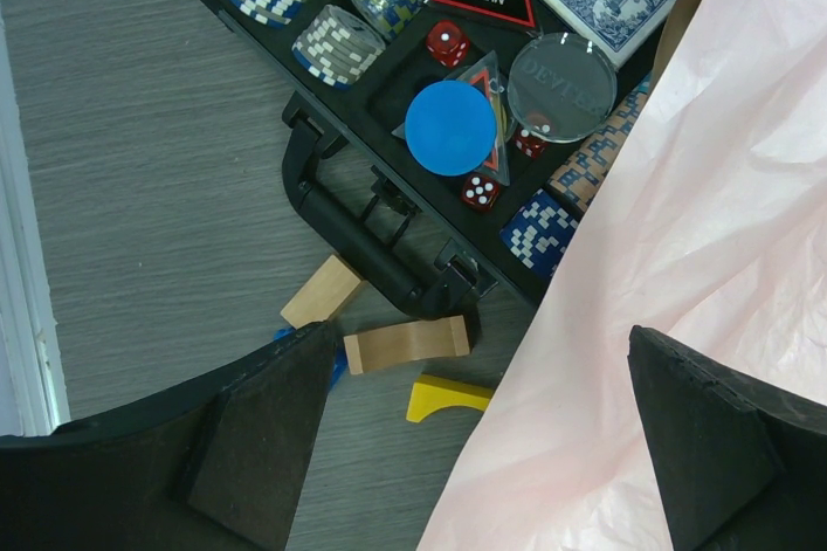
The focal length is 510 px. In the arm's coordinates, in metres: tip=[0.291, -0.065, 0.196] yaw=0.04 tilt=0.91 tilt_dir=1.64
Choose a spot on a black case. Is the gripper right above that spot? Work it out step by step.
Black case: at (335, 118)
Going straight down, the gripper lands at: (493, 309)
Error right in the picture: about -0.087 m
Error up in the picture: about 0.107 m
Picture right, in the arm's axes = (cos(yaw), sin(yaw)) = (cos(0.04), sin(0.04)) = (0.999, 0.040)
Picture up, in the arm's axes = (-sin(yaw), cos(yaw)) = (-0.040, 0.999)
Move = error right * picture right + error up * picture up = -0.087 * (0.999, 0.040) + 0.107 * (-0.040, 0.999) = (-0.091, 0.103) m
Goal = tip + move = (0.291, -0.065) + (-0.091, 0.103) = (0.200, 0.038) m
Distance to move = sqrt((-0.091)^2 + 0.103^2) = 0.137 m
Lined up (within 0.02 m)? 0.137 >= 0.02, so no
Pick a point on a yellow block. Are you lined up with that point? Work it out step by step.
Yellow block: at (439, 393)
Going straight down, the gripper lands at: (493, 309)
Error right in the picture: about -0.033 m
Error up in the picture: about -0.052 m
Picture right, in the arm's axes = (cos(yaw), sin(yaw)) = (cos(0.04), sin(0.04)) = (0.999, 0.040)
Picture up, in the arm's axes = (-sin(yaw), cos(yaw)) = (-0.040, 0.999)
Move = error right * picture right + error up * picture up = -0.033 * (0.999, 0.040) + (-0.052) * (-0.040, 0.999) = (-0.031, -0.053) m
Goal = tip + move = (0.291, -0.065) + (-0.031, -0.053) = (0.260, -0.118) m
Distance to move = sqrt((-0.031)^2 + (-0.053)^2) = 0.061 m
Lined up (within 0.02 m)? 0.061 >= 0.02, so no
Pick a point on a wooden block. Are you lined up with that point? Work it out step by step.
Wooden block: at (394, 345)
Going straight down, the gripper lands at: (493, 309)
Error right in the picture: about -0.063 m
Error up in the picture: about -0.023 m
Picture right, in the arm's axes = (cos(yaw), sin(yaw)) = (cos(0.04), sin(0.04)) = (0.999, 0.040)
Picture up, in the arm's axes = (-sin(yaw), cos(yaw)) = (-0.040, 0.999)
Move = error right * picture right + error up * picture up = -0.063 * (0.999, 0.040) + (-0.023) * (-0.040, 0.999) = (-0.062, -0.025) m
Goal = tip + move = (0.291, -0.065) + (-0.062, -0.025) = (0.229, -0.090) m
Distance to move = sqrt((-0.062)^2 + (-0.025)^2) = 0.067 m
Lined up (within 0.02 m)? 0.067 >= 0.02, so no
